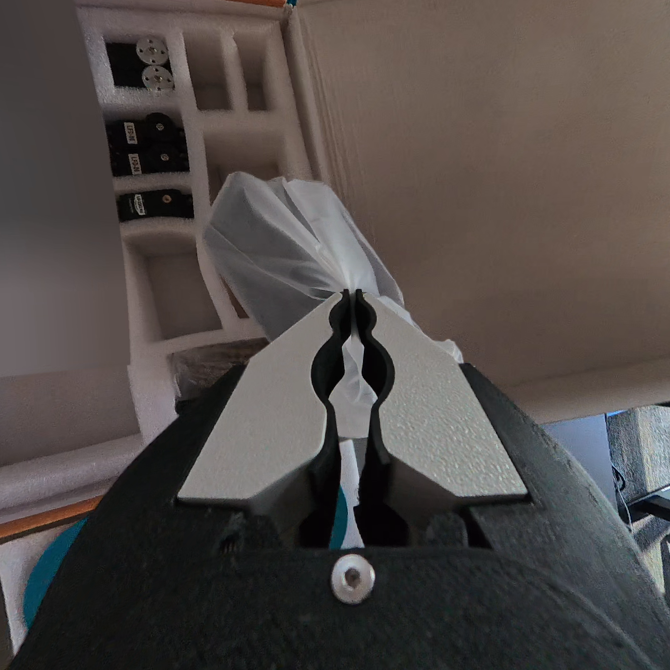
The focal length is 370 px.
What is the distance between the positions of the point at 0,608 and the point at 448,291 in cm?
40.2

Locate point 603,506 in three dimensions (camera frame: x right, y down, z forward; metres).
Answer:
(0.046, 0.029, 0.061)

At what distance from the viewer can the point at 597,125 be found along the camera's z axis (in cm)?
25.7

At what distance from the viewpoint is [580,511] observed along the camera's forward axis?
0.198ft

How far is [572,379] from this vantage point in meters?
0.259

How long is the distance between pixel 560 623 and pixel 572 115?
0.330m

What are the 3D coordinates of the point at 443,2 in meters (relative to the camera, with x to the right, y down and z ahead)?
(0.084, -0.253, 0.264)

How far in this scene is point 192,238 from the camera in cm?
27.4

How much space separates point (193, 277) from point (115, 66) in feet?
0.507

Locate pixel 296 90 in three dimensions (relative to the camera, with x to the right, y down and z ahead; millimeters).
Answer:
(-29, -198, 291)

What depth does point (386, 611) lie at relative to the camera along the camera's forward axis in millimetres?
48

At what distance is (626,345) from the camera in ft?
0.860

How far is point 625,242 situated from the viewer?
0.259 meters

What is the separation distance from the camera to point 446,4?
0.264 m

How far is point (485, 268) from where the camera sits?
0.271 meters
